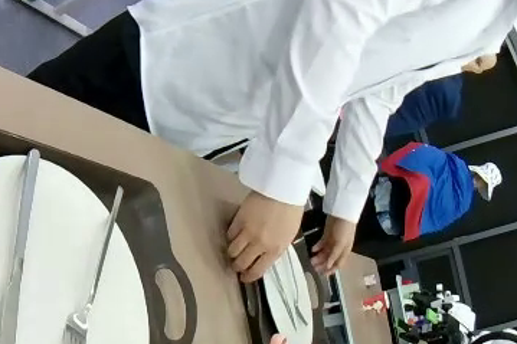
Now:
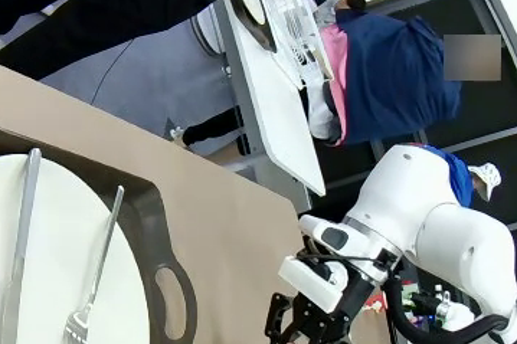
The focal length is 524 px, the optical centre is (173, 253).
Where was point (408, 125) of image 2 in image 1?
[408, 125]
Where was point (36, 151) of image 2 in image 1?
[35, 152]
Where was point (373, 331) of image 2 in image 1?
[374, 331]
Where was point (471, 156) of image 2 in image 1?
[472, 155]
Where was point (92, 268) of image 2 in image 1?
[91, 269]
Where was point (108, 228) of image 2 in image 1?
[107, 228]
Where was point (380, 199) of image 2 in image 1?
moved
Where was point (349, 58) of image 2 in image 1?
hidden
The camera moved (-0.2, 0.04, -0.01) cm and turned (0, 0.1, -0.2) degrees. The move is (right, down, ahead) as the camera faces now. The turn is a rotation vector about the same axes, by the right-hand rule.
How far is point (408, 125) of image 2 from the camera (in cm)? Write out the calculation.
Match in image 1: (408, 125)
Lens distortion: too large to triangulate
Estimated depth ≈ 214.9 cm
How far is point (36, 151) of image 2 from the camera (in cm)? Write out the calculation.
Match in image 1: (35, 152)
Lens distortion: small
Corrected for the turn = (35, 152) rotated by (0, -0.1, 0.2) degrees = (34, 151)
Parallax in x = 34 - 36 = -2 px, too small to triangulate
Estimated depth ≈ 43.5 cm
